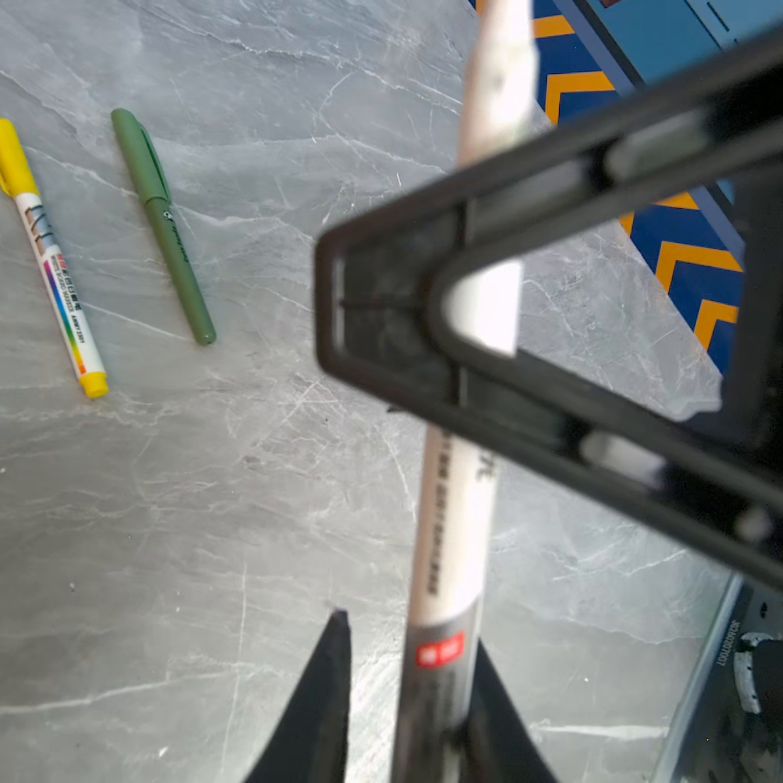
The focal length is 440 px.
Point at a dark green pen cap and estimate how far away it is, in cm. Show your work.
Pixel: (134, 139)
Edges: (122, 109), (155, 197)
Size in pixels = √((155 − 122)² + (197 − 109)²) = 94 px
Actual size ≈ 5.5 cm
Depth = focal length × actual size / size in pixels = 440 × 5.5 / 94 = 25.7 cm
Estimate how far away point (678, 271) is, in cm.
53.5
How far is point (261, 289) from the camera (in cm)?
25.9
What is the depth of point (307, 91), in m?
0.34
